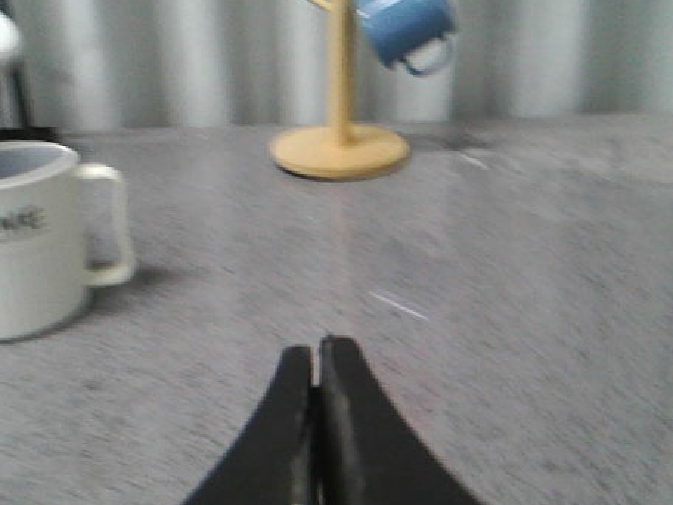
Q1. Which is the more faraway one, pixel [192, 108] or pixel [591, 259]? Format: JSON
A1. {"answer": "pixel [192, 108]"}

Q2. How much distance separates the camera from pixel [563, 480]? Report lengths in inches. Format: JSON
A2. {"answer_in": 12.0}

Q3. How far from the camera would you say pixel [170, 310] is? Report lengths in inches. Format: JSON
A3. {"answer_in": 17.3}

